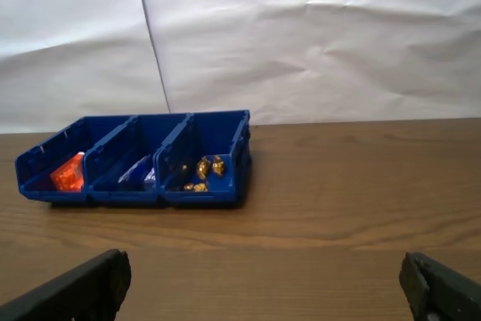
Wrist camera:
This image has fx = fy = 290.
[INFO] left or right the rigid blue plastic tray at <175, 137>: Left.
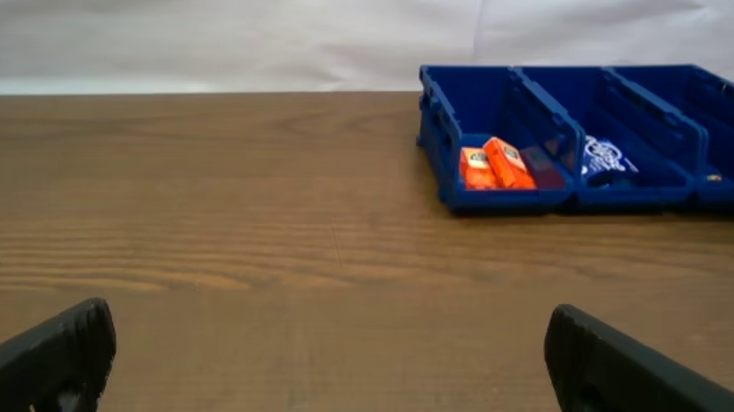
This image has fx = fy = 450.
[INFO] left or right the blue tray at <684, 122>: Right.
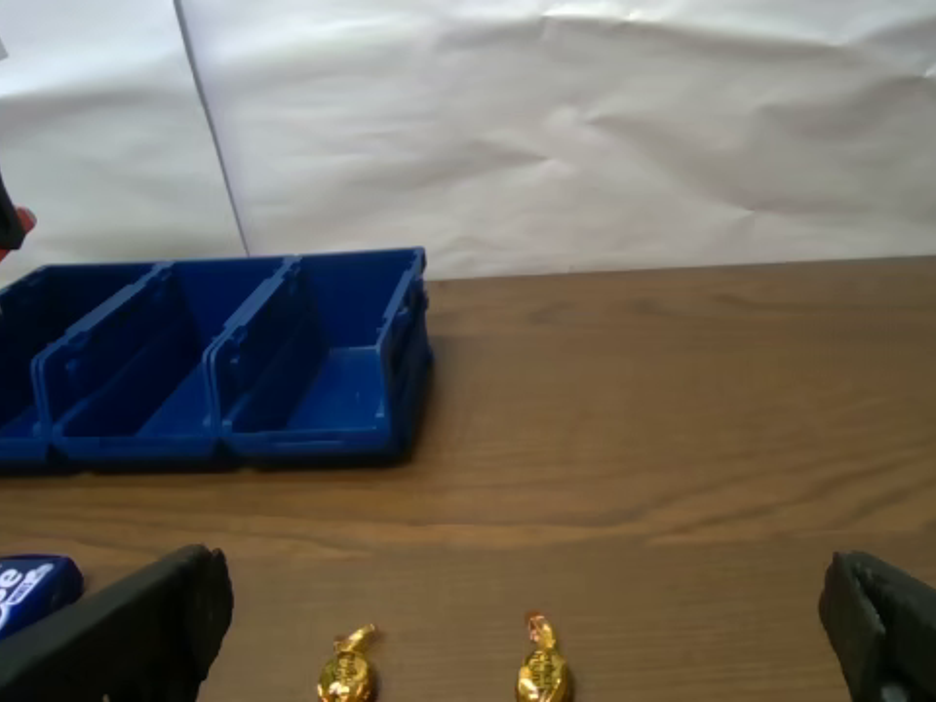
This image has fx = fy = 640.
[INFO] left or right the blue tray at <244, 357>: Left.
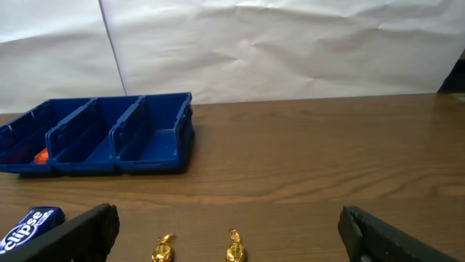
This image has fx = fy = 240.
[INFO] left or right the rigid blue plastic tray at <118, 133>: Left.
